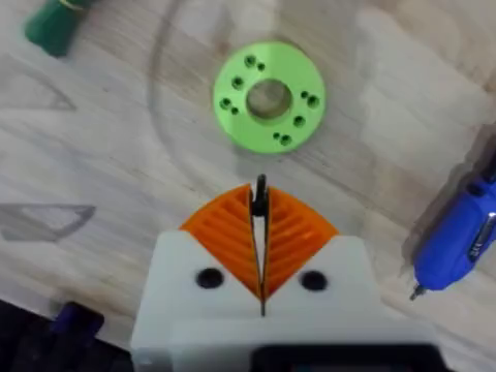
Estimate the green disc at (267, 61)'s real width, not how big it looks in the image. Approximately 8.9 centimetres.
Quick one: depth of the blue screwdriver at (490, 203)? Approximately 31.9 centimetres.
